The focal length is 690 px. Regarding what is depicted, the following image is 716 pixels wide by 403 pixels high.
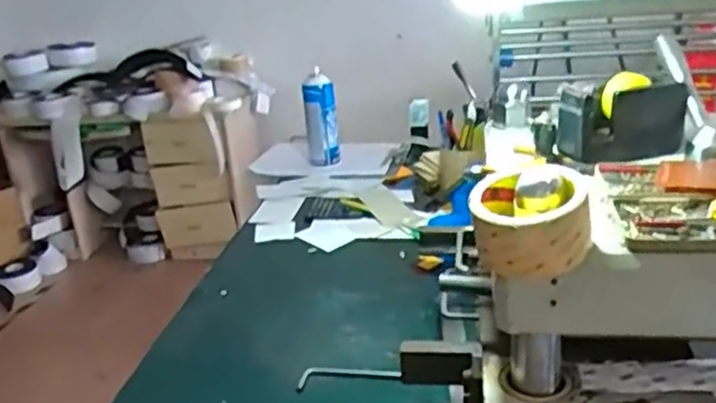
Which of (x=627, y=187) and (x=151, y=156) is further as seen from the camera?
(x=151, y=156)

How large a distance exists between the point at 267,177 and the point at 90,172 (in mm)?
1645

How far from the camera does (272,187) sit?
129.3 centimetres

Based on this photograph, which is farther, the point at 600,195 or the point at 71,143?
the point at 71,143

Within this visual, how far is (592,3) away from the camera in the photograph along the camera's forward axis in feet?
3.398

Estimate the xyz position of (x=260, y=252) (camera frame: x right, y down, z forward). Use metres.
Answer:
(-0.153, 0.081, 1.076)

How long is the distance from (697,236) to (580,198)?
0.330 ft

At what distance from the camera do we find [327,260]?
104.0 cm

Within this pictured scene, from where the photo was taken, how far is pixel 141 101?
2577mm

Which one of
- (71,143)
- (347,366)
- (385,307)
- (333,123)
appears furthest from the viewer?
(71,143)

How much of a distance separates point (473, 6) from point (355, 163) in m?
0.757

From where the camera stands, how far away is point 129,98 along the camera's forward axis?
2.515 meters

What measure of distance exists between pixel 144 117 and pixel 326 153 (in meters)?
1.477

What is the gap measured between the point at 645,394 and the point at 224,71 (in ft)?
8.189

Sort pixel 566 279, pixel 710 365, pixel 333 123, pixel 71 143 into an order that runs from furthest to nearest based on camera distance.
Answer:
pixel 71 143, pixel 333 123, pixel 710 365, pixel 566 279

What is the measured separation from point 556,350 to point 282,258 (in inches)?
21.06

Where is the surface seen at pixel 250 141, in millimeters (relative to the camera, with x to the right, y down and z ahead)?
(-445, -247, 2828)

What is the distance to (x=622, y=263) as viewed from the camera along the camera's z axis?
1.769 feet

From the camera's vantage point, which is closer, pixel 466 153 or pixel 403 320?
pixel 403 320

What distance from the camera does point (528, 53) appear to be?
1.071m

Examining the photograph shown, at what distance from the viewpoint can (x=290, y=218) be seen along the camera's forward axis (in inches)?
45.67

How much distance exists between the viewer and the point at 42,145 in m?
2.624

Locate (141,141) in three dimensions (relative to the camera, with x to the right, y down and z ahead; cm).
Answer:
(-86.1, -23.8, 272.9)
